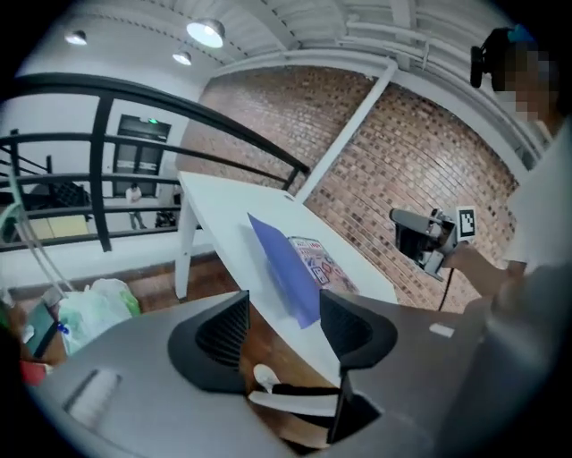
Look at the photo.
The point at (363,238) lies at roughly 46 in from the camera.
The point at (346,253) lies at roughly 21 in from the camera.
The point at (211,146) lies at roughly 96 in from the camera.
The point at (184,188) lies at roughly 12 in from the camera.
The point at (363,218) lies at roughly 45 in from the camera.
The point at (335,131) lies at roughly 47 in from the camera.
